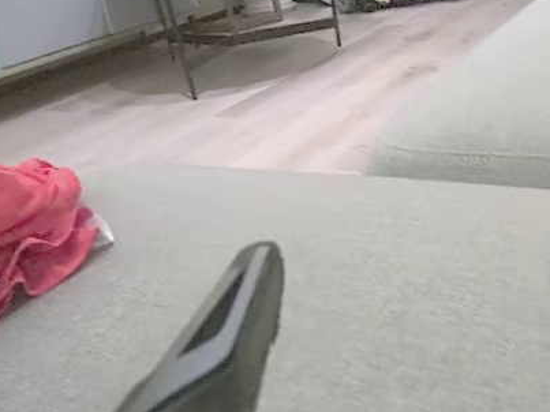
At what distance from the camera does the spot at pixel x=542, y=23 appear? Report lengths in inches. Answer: 35.4 inches or so.
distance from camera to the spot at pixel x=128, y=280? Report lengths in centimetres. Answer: Looks like 41.2 centimetres.
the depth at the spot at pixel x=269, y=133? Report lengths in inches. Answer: 72.1 inches or so.
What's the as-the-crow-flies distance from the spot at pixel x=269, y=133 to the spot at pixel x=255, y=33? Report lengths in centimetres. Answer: It's about 84.7 centimetres.
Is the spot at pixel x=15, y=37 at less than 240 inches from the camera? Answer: Yes
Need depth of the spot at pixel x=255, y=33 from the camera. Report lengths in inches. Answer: The depth is 100.4 inches.
